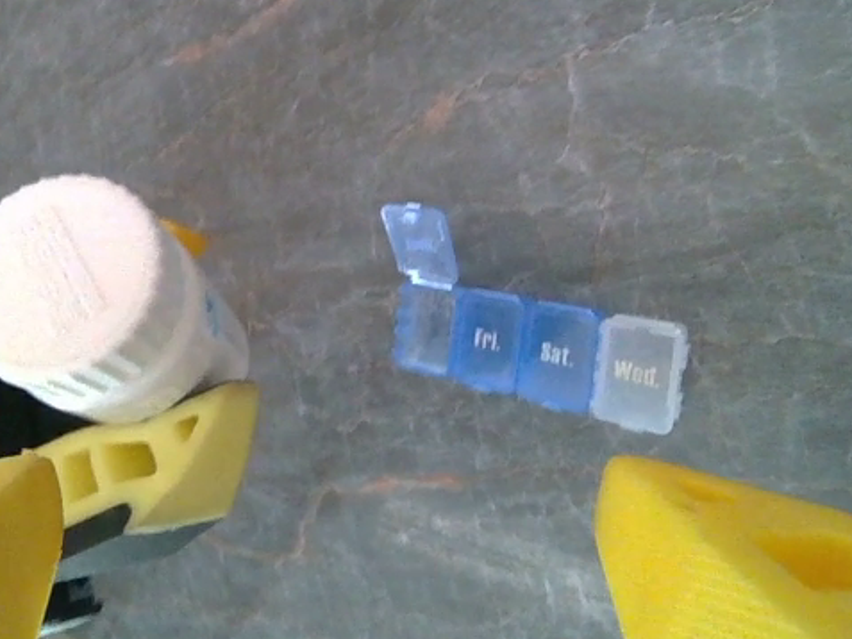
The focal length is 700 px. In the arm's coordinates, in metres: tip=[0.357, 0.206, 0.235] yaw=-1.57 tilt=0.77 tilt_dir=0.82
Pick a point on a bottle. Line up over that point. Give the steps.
Bottle: pixel (79, 304)
Spot straight below the gripper: (639, 343)
Gap right in the picture ≈ -0.053 m
Gap up in the picture ≈ 0.023 m
Picture right, in the arm's axes = (cos(yaw), sin(yaw)) = (cos(-1.57), sin(-1.57)) = (0.001, -1.000)
Picture up, in the arm's axes = (-sin(yaw), cos(yaw)) = (1.000, 0.001)
Move = gap right · picture right + gap up · picture up = -0.053 · (0.001, -1.000) + 0.023 · (1.000, 0.001) = (0.023, 0.053) m
New position = tip + move = (0.357, 0.206) + (0.023, 0.053) = (0.380, 0.259) m
Length of the move = √(0.023² + 0.053²) = 0.058 m
Lined up to begin with (within 0.02 m)? 0.058 ≥ 0.02, so no
